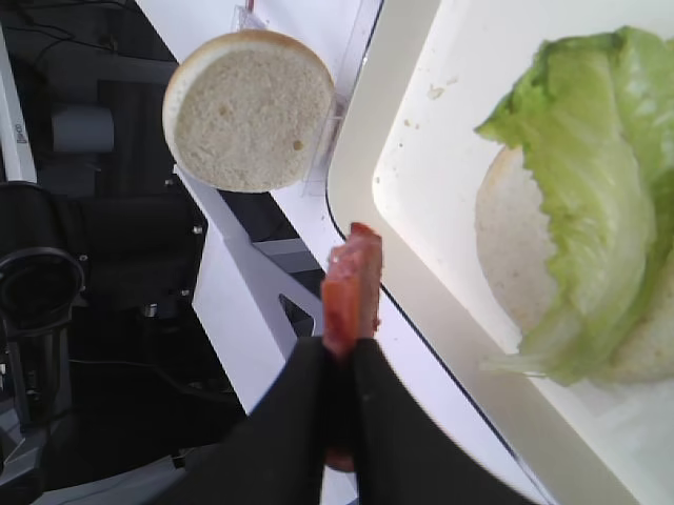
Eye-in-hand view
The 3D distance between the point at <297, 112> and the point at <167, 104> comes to 66mm.
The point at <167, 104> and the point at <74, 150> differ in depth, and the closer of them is the point at <167, 104>.
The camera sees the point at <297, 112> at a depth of 277mm.
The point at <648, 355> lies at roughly 156mm from the camera.
